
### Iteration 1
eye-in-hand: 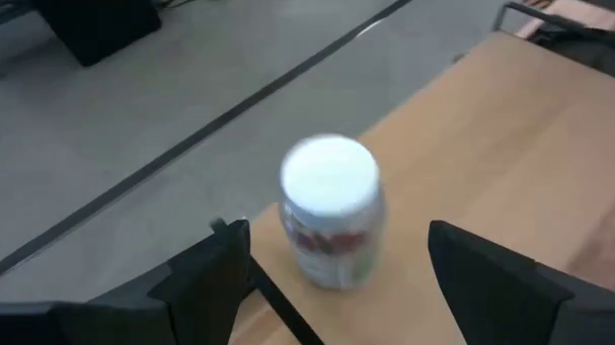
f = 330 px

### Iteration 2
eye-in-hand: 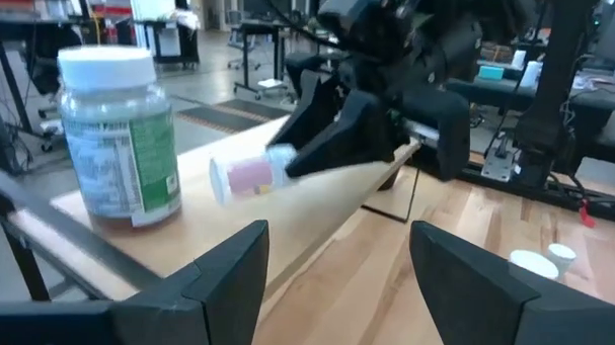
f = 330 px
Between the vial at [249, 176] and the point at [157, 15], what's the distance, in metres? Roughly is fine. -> 5.8
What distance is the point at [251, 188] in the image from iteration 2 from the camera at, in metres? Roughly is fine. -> 0.2
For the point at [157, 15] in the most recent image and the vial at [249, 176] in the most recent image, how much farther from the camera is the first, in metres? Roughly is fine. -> 4.8
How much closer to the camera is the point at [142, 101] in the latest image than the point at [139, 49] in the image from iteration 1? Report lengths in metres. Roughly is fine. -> 1.9
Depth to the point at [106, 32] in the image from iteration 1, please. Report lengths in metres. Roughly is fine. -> 2.0
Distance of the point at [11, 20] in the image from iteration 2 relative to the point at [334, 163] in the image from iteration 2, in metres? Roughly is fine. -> 3.2
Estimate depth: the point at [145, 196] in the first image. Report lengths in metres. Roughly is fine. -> 1.5
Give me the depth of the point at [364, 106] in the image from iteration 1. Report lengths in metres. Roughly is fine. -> 1.6
